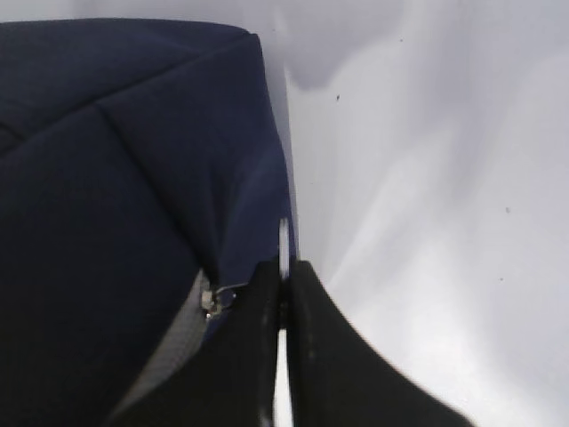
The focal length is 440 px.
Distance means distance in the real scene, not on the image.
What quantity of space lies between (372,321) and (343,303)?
1.6 cm

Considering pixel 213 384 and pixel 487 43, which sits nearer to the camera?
pixel 213 384

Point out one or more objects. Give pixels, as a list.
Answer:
- metal zipper slider (211, 300)

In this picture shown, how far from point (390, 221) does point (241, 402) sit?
148 mm

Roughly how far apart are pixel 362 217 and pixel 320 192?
22 mm

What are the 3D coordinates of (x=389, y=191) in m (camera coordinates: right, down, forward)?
(0.046, -0.002, 0.194)

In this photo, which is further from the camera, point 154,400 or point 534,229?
point 534,229

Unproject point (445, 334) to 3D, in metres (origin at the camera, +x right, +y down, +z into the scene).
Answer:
(0.074, 0.064, 0.203)

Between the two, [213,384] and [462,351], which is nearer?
[213,384]

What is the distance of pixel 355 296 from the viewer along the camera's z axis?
0.213 meters

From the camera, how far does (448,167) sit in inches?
7.19

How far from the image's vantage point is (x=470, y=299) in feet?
0.640

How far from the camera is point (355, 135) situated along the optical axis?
19.2 cm

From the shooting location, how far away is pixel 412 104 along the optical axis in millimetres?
180

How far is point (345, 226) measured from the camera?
20.4cm

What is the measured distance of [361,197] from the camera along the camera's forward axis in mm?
198

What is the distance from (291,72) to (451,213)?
92 millimetres

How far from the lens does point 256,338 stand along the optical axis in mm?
80
